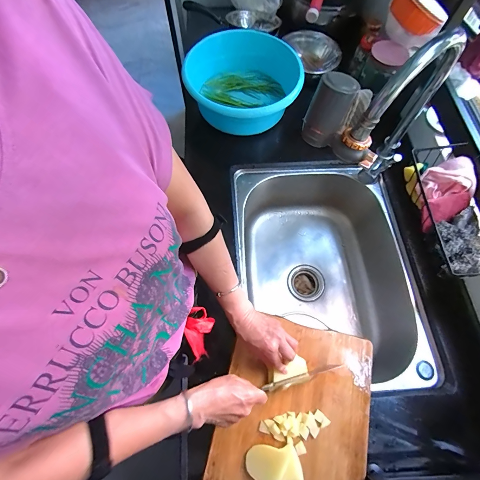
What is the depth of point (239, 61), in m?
0.724
